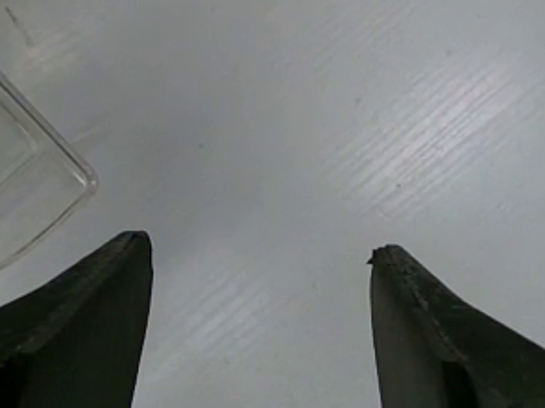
| distance camera to the point at (518, 209) (millimeters) | 388 |
| distance camera to the point at (23, 379) (millimeters) | 82 |
| est. distance the point at (23, 379) to the point at (50, 30) (millimeters) | 229 |
| Euclidean distance the point at (518, 209) to the point at (132, 47) (millimeters) | 221 |
| distance camera to the point at (132, 47) (millimeters) | 297 |
